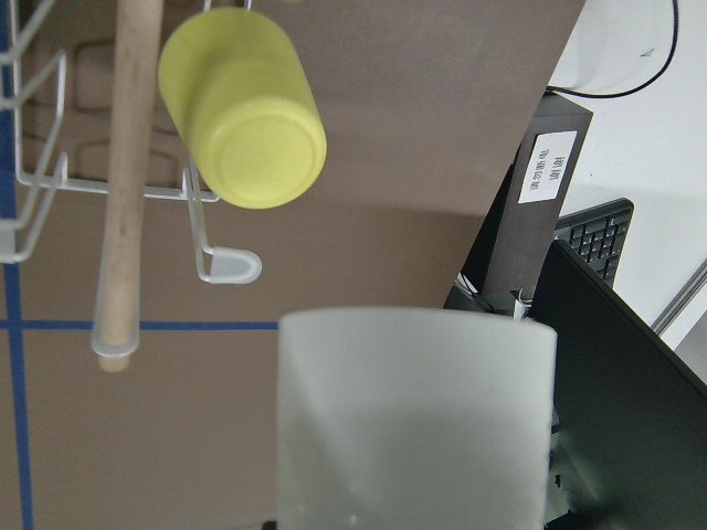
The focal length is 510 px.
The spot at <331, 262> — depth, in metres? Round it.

About 0.48 m

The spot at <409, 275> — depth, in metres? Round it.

About 0.52 m

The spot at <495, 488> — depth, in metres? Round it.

About 0.10 m

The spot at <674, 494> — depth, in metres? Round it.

About 0.41 m

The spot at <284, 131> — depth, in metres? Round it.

About 0.22 m

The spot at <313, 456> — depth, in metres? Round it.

About 0.11 m

